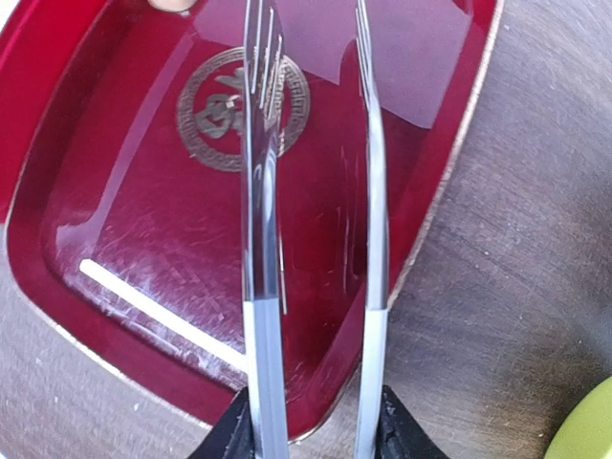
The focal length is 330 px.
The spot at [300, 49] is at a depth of 0.12 m.
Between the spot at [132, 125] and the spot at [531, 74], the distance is 0.19 m.
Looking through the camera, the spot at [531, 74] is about 0.12 m away.
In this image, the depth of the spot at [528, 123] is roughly 0.12 m.
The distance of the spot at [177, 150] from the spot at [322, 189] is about 0.06 m.
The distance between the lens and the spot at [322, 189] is 0.12 m.
